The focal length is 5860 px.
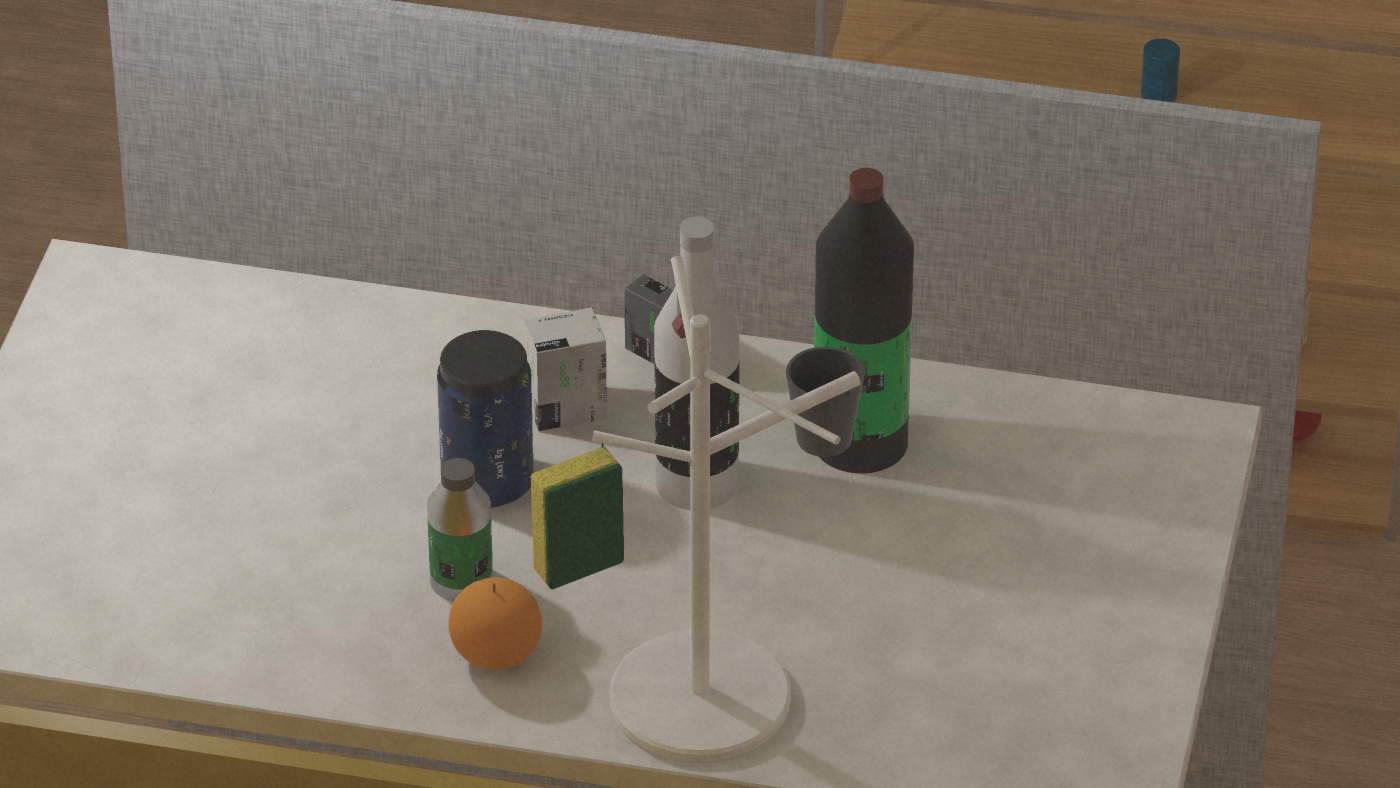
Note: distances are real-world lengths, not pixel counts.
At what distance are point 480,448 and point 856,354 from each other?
1.143 ft

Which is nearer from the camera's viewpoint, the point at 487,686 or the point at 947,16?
the point at 487,686

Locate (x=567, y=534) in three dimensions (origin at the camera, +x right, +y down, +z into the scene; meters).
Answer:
(-0.112, 0.119, 4.946)

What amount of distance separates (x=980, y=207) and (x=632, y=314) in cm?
41.0

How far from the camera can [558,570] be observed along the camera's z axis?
16.297 feet

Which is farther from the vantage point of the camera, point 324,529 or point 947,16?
point 947,16

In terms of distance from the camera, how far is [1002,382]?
5.450 meters

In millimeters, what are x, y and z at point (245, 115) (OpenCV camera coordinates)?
(-449, -275, 5785)

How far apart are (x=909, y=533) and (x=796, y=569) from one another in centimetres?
11.3

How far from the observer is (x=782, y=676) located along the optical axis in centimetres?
513.1

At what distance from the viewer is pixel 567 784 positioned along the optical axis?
6.301m

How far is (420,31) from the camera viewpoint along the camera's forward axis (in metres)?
5.669

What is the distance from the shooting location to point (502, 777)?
6.315 metres

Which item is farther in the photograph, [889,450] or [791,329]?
[791,329]

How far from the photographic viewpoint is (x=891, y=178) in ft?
18.578

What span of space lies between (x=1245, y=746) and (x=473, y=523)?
3.922 feet

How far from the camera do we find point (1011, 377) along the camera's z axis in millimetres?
5455

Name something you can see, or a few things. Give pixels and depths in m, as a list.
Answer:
- cup [829, 411]: 4.995 m
- jar [488, 411]: 5.235 m
